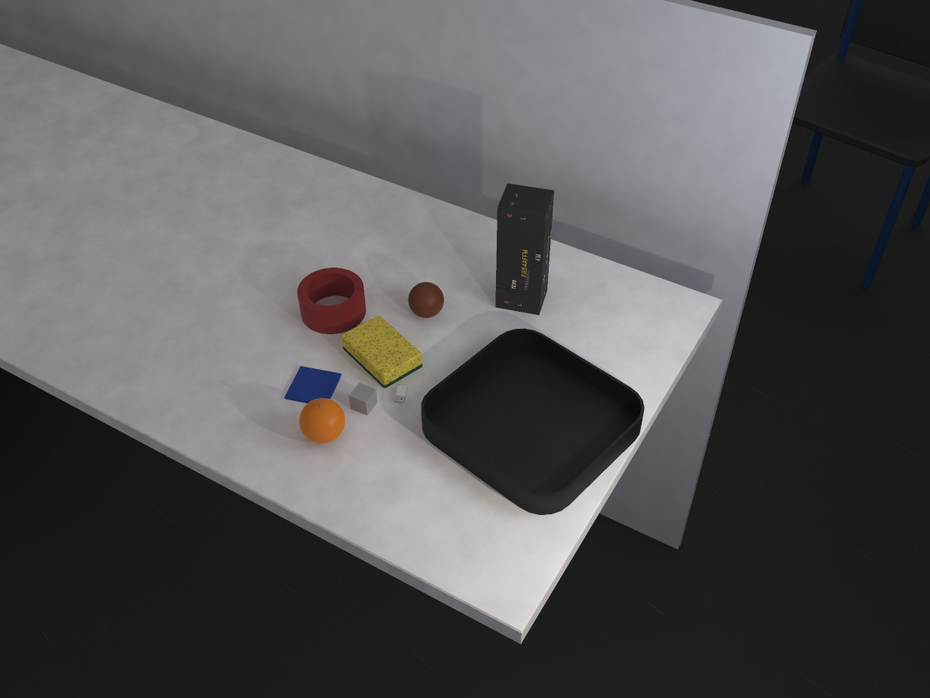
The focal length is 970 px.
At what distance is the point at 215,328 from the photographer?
5.041 feet

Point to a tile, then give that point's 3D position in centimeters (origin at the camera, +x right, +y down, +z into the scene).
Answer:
[312,385], at (-22.6, 5.3, 144.4)

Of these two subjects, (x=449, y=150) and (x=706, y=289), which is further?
(x=449, y=150)

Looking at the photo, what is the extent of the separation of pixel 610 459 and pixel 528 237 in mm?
353

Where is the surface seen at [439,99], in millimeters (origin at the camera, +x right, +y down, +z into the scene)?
(-48, -458, 1791)

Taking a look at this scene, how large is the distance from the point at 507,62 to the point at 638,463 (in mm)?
939

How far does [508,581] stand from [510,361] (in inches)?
14.92

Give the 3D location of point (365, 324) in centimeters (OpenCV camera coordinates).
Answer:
(-15.3, -3.8, 149.7)

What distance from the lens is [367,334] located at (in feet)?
4.86

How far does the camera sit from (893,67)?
381.6 cm

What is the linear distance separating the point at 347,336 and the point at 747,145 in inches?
27.10

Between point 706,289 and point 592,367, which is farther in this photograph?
point 706,289

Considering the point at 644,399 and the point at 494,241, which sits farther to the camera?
the point at 494,241

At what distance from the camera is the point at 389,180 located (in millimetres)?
1996

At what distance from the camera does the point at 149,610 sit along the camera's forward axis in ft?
7.11

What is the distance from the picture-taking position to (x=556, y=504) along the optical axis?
127.0 cm

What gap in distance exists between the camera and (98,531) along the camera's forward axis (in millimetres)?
2317

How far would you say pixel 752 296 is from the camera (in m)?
2.88
